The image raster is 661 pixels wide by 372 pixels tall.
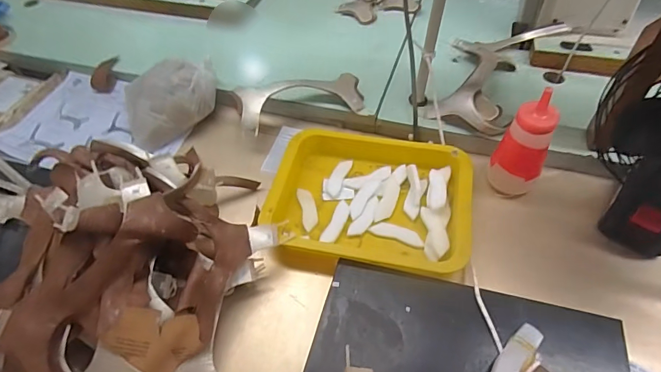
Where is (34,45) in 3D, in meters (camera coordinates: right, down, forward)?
(-0.580, -0.276, 0.798)

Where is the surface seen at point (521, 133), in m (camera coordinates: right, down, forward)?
(0.230, -0.063, 0.491)

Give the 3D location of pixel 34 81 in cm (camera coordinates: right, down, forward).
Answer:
(-56.1, -19.8, 77.2)

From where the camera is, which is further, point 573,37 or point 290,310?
point 573,37

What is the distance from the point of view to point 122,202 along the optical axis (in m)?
0.438

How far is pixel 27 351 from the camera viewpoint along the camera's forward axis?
0.387 metres

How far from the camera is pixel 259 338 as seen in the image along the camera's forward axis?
45.7 cm

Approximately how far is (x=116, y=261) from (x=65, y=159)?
0.157 m

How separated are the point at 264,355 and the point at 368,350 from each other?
0.115 meters

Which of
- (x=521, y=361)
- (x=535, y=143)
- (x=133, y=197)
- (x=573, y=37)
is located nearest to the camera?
(x=521, y=361)

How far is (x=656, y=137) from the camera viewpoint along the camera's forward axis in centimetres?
39.7

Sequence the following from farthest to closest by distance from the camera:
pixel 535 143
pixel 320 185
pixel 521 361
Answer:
pixel 320 185
pixel 535 143
pixel 521 361

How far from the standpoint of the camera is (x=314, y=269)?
502 millimetres

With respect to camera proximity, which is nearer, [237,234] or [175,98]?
[237,234]

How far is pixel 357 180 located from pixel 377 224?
7.7 centimetres

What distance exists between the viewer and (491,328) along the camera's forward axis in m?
0.424

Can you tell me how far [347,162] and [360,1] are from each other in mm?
396

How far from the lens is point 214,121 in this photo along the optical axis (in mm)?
665

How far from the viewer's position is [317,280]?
0.493 metres

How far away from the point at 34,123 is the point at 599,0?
0.947 meters

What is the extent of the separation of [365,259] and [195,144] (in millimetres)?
322

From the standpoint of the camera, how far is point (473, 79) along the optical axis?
607 mm

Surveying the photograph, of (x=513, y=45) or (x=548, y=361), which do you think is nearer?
(x=548, y=361)
